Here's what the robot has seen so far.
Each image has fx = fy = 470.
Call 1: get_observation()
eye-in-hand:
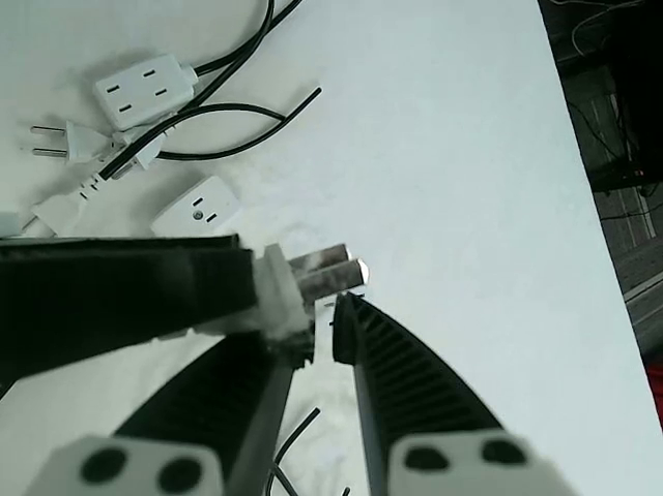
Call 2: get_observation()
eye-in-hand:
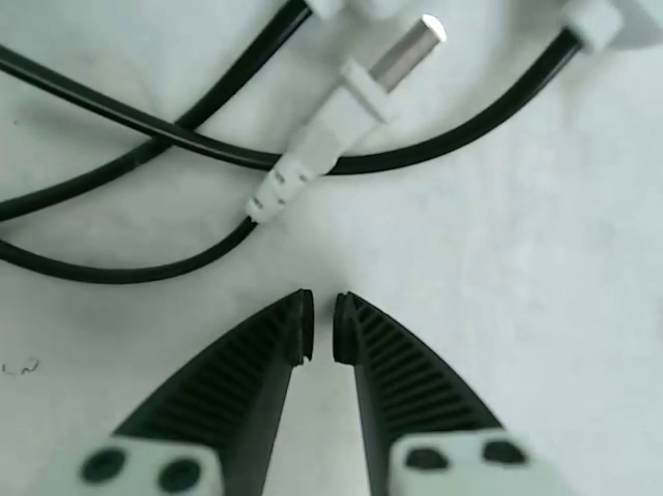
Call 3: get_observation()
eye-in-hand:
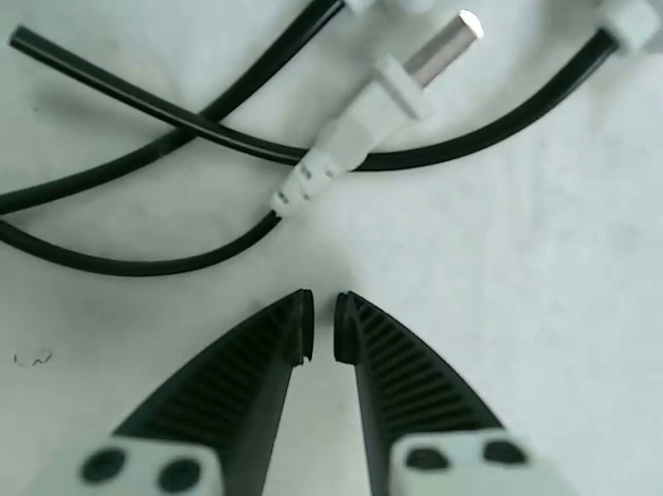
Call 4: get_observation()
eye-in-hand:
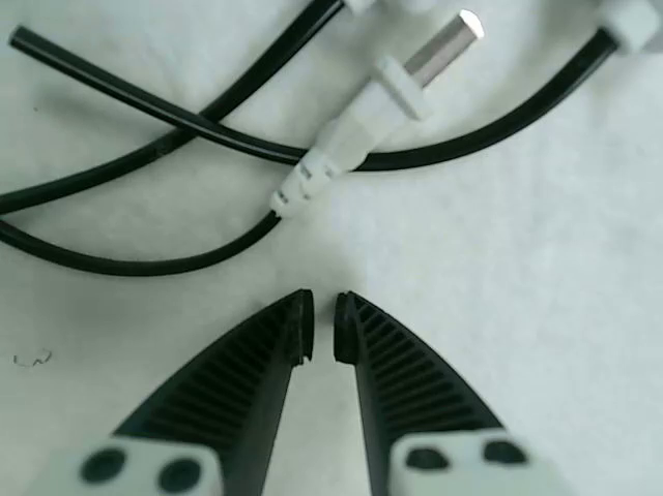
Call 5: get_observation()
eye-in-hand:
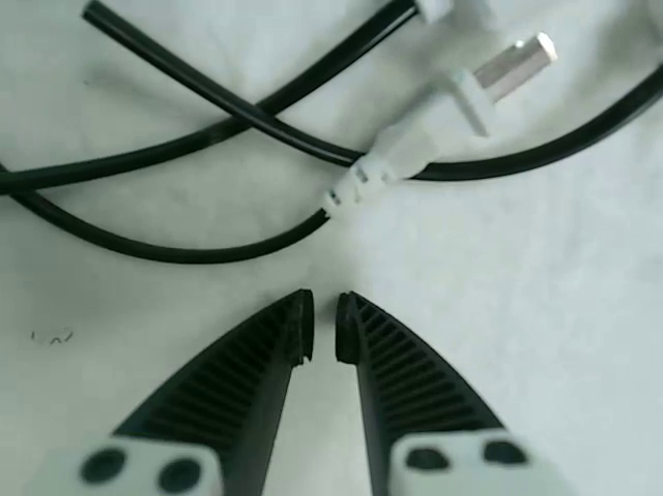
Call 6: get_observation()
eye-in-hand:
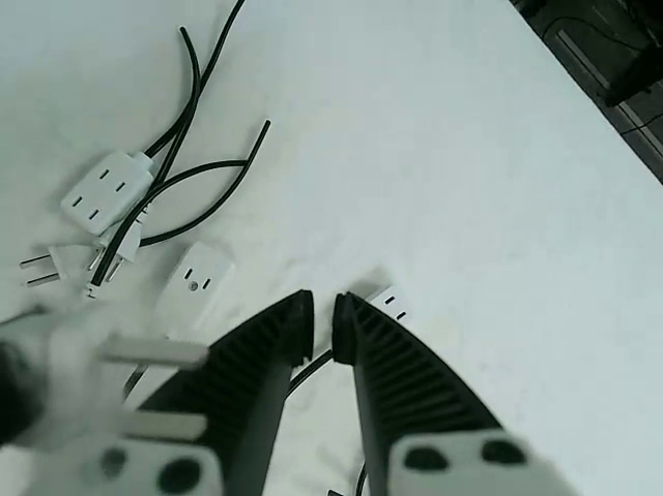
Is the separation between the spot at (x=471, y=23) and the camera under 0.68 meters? Yes.
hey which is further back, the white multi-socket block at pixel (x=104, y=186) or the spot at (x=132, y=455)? The white multi-socket block at pixel (x=104, y=186).
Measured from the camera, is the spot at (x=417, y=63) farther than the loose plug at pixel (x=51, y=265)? Yes.
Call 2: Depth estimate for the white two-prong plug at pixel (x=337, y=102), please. 0.088 meters.
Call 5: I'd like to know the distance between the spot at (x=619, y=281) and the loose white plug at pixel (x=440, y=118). 0.071 meters.
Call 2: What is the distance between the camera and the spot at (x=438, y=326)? 0.125 meters.
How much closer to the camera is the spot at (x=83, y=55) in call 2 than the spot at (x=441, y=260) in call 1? 0.243 meters.
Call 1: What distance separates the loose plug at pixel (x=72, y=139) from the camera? 0.256 meters.
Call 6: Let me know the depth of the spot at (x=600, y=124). 0.370 meters.
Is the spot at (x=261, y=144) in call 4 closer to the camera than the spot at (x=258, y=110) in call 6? Yes.
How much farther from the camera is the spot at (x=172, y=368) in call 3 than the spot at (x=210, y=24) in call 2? 0.023 meters.
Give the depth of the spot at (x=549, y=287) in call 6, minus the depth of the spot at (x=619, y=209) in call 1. -1.069 meters.
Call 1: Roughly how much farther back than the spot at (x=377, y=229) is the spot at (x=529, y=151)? 0.058 meters.
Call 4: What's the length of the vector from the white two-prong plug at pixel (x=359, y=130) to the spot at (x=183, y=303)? 0.066 meters.
